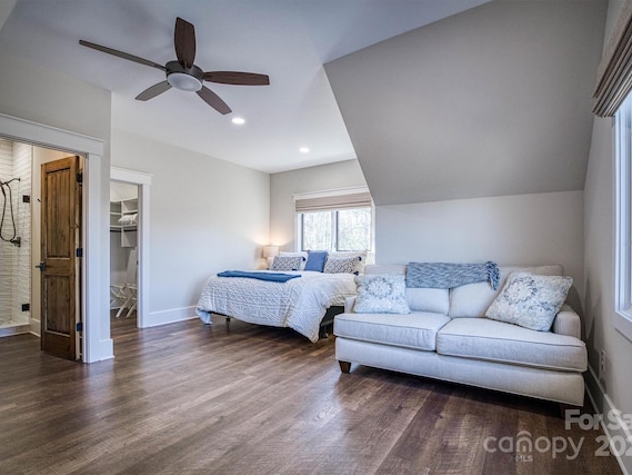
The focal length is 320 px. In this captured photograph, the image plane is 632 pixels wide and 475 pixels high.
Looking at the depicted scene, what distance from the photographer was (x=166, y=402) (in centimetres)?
230

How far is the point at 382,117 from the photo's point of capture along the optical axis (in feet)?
9.69

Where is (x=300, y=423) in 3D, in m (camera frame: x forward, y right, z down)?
(1.99, -0.09, 1.15)

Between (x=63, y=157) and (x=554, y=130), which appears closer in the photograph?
(x=554, y=130)

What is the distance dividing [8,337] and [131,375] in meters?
2.58

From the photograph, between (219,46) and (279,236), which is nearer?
(219,46)

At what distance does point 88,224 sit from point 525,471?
3825 millimetres

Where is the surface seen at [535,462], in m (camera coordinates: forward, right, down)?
(1.59, 1.11, 1.13)

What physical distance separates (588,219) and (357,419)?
2447mm

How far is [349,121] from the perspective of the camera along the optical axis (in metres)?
3.12

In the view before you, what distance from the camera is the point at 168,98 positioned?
3.41 m

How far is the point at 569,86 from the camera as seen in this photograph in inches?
88.8

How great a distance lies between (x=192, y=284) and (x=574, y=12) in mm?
5244

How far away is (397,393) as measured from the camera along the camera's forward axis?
240 cm

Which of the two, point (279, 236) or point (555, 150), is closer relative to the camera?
point (555, 150)

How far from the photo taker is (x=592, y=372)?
7.29 feet

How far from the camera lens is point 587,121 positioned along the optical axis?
2381 millimetres

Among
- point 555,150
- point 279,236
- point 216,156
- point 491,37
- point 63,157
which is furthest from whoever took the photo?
point 279,236

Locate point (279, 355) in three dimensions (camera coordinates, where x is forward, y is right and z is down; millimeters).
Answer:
(3325, -374, 1214)

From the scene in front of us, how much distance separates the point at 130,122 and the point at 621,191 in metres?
4.79

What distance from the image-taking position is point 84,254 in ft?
10.4

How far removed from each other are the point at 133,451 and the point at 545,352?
8.10 feet

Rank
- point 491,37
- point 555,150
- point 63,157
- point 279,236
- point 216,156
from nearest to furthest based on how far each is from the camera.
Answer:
point 491,37 < point 555,150 < point 63,157 < point 216,156 < point 279,236
